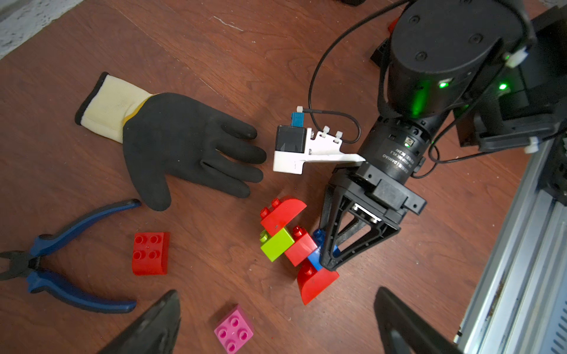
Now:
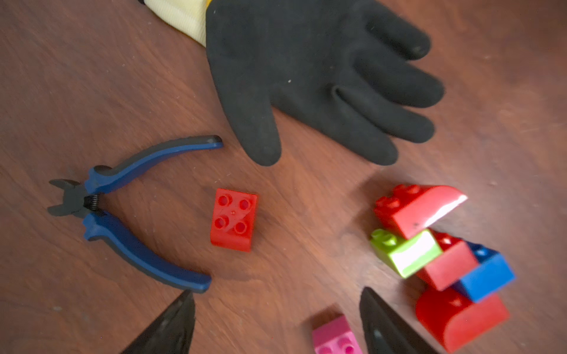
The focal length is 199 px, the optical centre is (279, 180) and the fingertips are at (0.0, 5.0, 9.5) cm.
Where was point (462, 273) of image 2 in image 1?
[308, 253]
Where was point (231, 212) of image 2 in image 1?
[146, 247]
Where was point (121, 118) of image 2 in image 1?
[62, 198]
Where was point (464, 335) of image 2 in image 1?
[313, 292]
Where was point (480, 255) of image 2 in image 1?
[319, 240]
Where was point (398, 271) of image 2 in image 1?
[269, 258]
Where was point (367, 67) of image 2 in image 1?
[223, 147]
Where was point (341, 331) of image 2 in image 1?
[232, 312]
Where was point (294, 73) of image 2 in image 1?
[181, 156]
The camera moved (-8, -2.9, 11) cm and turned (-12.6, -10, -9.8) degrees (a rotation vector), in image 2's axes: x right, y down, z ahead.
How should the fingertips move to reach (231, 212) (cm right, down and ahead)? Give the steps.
In image 1: (146, 247)
Lens distortion: small
Corrected for the turn = (146, 247) rotated by (12.6, 10, 9.8) degrees = (190, 180)
Disparity in x = 190 − 231 = -41 px
Pixels from centre = 190 − 279 = -89 px
Depth = (focal length × move right − pixels from centre × move ahead) / disparity = (199 × (-8) − (-89) × 11) / (-41) = (-1592 − (-979)) / (-41) = -613 / (-41) = 15.0 cm
Right of the camera = (x − centre x) × depth / focal length = (231 − 279) × 15.0 / 199 = -3.6 cm
Down from the camera = (y − centre y) × depth / focal length = (212 − 180) × 15.0 / 199 = 2.4 cm
Offset = (right, down, depth) − fingertips = (-3.6, 2.4, 15.0) − (0.0, 5.0, 9.5) = (-3.6, -2.6, 5.5) cm
If I closed now, would that point be between the fingertips? no
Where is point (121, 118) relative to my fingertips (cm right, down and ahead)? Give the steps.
In image 1: (62, 198)
Lens distortion: small
Corrected for the turn = (62, 198) rotated by (12.6, 10, 9.8) degrees = (126, 125)
Disparity in y = 125 − 118 = 7 px, too small to triangulate
Depth by eye ≈ 17.6 cm
Right of the camera ≈ -14.0 cm
Down from the camera ≈ -5.2 cm
Offset = (right, down, depth) − fingertips = (-14.0, -5.2, 17.6) − (0.0, 5.0, 9.5) = (-14.0, -10.2, 8.1) cm
If I closed now, would that point be between the fingertips? no
